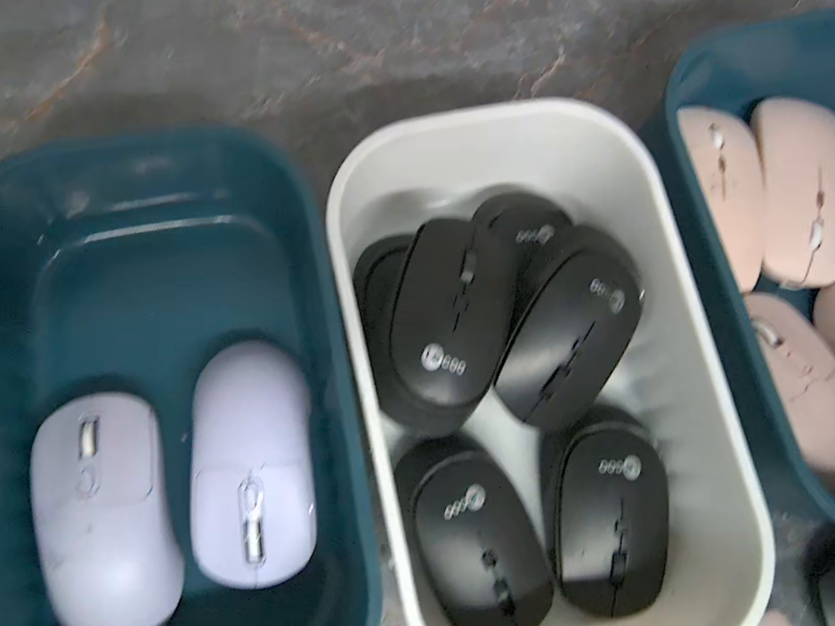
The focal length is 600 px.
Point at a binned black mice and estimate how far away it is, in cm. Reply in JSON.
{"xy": [579, 285], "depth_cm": 27.7}
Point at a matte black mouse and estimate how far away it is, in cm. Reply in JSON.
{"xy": [603, 485], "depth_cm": 28.5}
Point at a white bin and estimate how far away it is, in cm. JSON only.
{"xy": [425, 170], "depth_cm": 31.0}
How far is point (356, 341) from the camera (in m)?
0.26
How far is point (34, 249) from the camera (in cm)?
30.3
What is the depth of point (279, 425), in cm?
27.8
